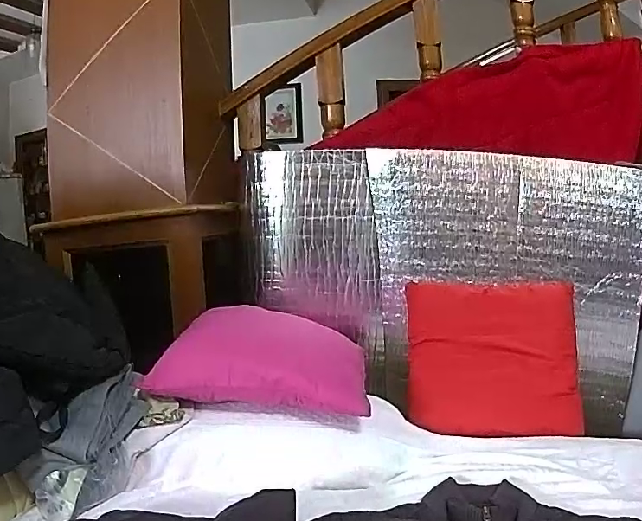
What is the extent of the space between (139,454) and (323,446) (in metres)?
0.323

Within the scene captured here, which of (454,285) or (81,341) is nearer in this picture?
(81,341)

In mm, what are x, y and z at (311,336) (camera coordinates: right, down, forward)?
(-17, 143, 1002)

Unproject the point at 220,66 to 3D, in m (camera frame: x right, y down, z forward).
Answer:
(-0.248, -0.521, 1.319)

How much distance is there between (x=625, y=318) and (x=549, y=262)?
232 millimetres

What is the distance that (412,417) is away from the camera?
103.3 centimetres

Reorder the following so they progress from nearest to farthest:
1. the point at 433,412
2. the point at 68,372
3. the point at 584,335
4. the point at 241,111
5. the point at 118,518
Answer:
1. the point at 118,518
2. the point at 68,372
3. the point at 433,412
4. the point at 584,335
5. the point at 241,111

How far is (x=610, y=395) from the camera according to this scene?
3.826ft

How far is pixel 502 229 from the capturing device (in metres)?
1.208

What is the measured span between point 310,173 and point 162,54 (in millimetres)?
446

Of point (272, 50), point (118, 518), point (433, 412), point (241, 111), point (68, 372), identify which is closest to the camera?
point (118, 518)

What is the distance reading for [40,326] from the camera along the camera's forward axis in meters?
0.739

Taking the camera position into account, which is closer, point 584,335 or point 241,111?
point 584,335

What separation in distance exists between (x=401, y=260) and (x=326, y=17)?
3791 millimetres

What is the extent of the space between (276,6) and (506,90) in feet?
11.594

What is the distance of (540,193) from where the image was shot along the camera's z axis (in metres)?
1.171

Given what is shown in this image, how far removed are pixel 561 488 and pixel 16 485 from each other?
874 mm

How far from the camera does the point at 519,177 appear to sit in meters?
1.180

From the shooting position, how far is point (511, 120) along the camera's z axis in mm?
1180

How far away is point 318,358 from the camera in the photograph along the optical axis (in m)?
0.910

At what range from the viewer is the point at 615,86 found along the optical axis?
1.103 metres

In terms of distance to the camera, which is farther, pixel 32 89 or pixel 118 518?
pixel 32 89

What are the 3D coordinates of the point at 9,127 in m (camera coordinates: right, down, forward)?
(-3.061, -1.536, 4.645)
